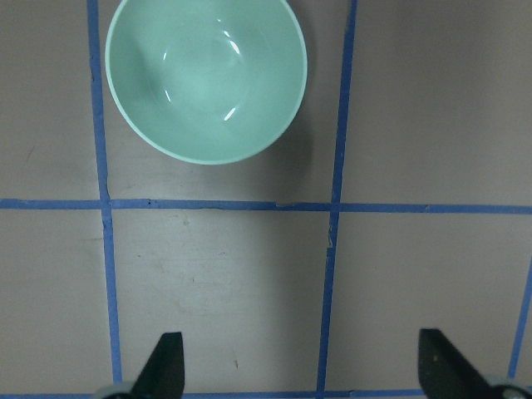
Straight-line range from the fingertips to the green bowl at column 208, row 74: 28.2 centimeters.
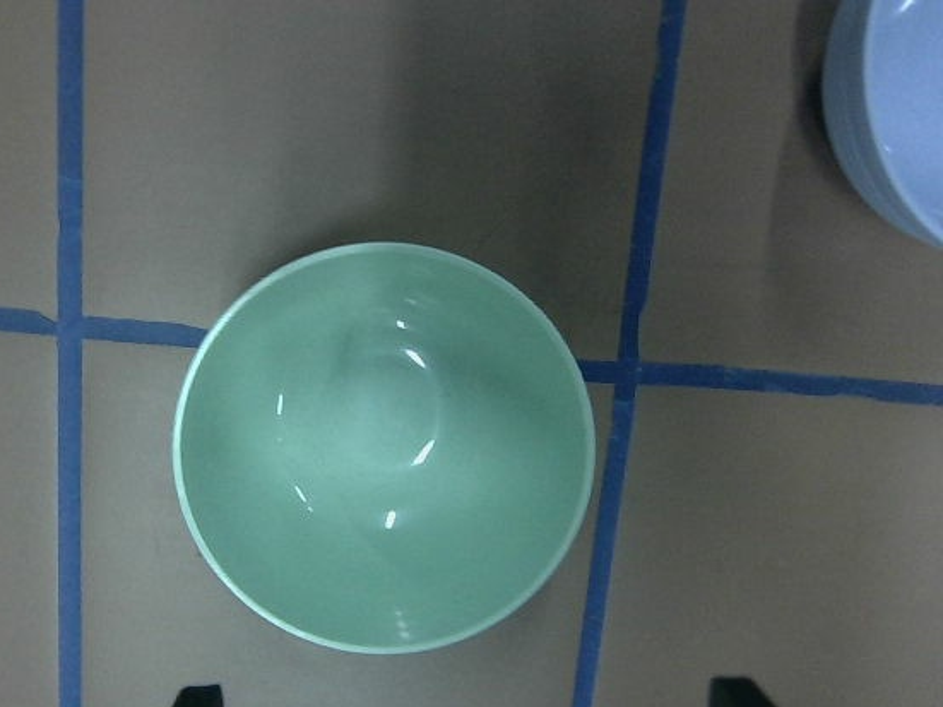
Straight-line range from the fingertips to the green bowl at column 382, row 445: 19.4 centimeters.
